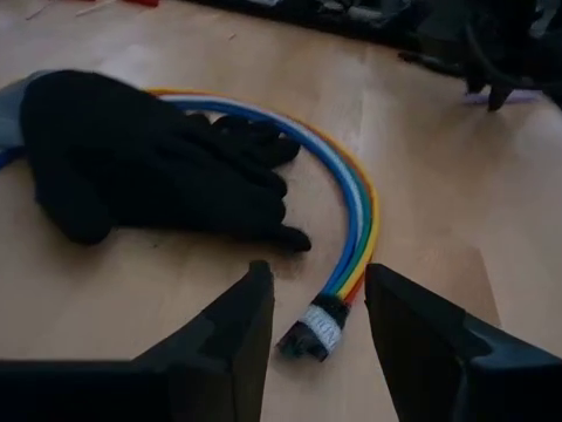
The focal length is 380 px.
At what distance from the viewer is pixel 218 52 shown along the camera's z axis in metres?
0.439

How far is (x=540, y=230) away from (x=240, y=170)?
0.226 metres

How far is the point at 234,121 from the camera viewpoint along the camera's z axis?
302mm

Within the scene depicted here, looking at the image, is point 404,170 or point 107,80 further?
point 404,170

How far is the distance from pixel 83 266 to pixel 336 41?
472mm

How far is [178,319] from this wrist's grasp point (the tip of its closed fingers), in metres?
0.097

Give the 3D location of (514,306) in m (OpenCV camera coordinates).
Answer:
(0.136, 0.056, 0.217)

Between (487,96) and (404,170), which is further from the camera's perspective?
(487,96)

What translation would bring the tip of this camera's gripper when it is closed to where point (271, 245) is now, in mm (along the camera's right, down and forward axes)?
(-16, 0, 115)

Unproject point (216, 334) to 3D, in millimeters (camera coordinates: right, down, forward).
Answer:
(-11, 21, 65)

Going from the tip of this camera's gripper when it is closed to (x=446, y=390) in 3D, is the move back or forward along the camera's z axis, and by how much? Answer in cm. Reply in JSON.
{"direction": "back", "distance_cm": 4.7}

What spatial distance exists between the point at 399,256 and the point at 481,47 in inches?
9.72

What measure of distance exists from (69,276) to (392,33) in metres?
0.538

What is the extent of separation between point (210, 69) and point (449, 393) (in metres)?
0.395

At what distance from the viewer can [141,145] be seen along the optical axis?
20.6 centimetres

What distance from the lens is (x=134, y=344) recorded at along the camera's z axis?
6.60 inches

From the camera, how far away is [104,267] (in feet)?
0.640

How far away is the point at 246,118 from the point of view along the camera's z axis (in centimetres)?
32.0

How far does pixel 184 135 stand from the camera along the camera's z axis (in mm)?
217

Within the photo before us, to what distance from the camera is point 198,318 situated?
7.2cm

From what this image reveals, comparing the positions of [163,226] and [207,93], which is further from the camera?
[207,93]

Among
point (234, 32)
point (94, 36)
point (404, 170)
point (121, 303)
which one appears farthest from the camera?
point (234, 32)

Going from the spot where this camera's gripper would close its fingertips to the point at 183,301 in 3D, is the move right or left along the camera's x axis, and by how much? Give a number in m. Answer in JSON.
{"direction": "left", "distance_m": 0.059}

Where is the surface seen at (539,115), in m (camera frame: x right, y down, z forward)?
(0.308, -0.114, 0.448)

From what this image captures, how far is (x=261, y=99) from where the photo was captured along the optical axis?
1.200ft

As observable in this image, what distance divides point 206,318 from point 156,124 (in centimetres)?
17.5

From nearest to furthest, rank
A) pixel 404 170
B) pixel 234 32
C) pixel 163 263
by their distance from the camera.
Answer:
pixel 163 263, pixel 404 170, pixel 234 32
